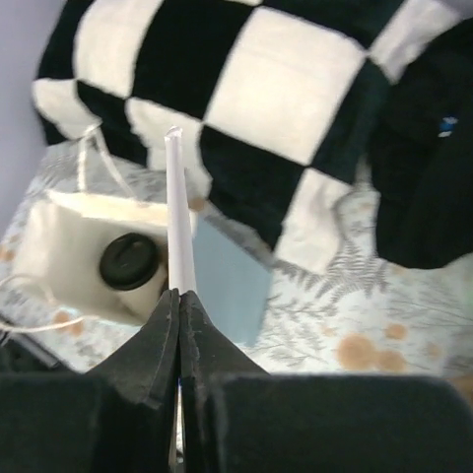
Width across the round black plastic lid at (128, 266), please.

About 8.5 centimeters.

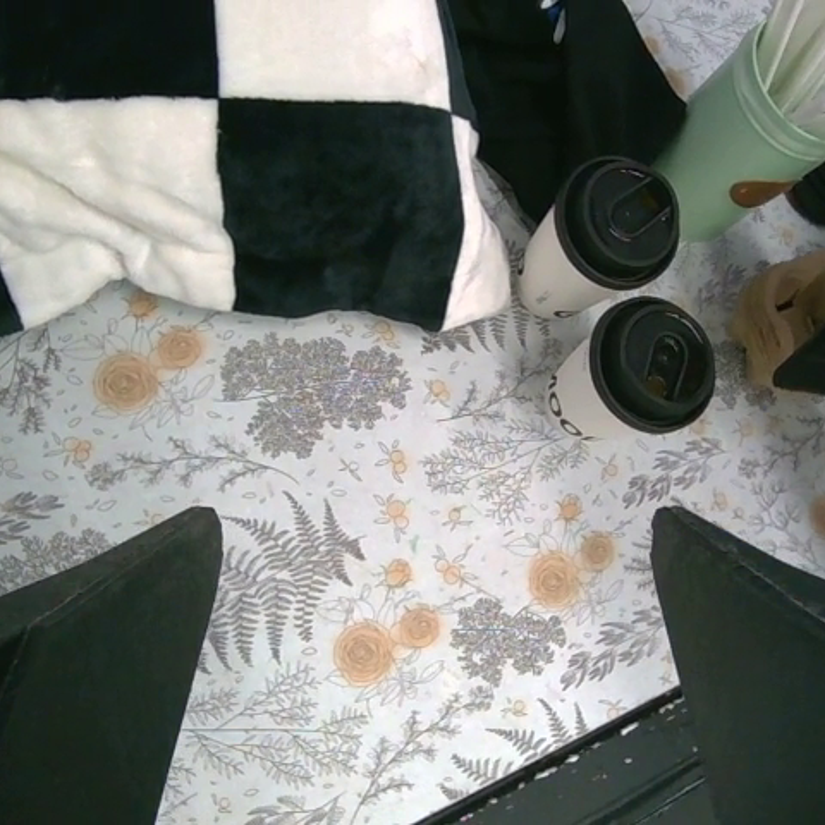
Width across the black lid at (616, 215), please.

About 8.3 centimeters.

